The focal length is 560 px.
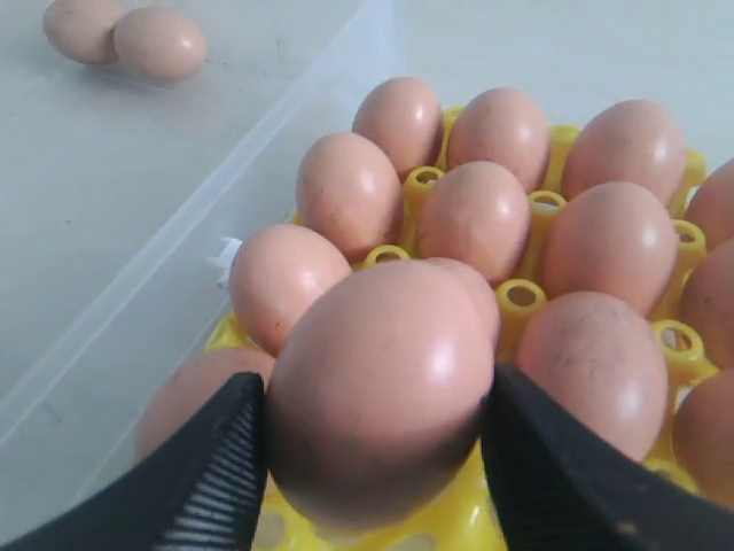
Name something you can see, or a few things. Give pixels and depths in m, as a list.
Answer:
- held egg (379, 383): 0.096 m

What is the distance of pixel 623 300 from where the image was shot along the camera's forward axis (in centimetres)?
18.2

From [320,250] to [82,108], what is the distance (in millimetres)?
245

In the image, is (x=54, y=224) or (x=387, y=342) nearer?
(x=387, y=342)

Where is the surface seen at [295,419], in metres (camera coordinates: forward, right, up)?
(0.101, -0.012, -0.029)

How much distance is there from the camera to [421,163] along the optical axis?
241 mm

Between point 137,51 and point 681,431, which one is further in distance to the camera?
point 137,51

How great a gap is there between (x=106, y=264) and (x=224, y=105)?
128 mm

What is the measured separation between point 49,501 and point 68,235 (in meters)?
0.13

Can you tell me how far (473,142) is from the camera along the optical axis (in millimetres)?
226

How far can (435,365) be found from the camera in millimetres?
98

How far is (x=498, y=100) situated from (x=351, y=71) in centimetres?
8.5

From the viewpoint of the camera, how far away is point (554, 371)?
0.505 feet

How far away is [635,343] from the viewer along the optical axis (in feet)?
0.51

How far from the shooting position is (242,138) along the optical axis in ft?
1.08

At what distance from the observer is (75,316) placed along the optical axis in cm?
25.5

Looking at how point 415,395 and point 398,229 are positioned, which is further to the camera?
point 398,229

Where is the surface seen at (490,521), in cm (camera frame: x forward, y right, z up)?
(14.6, 3.2, -6.9)
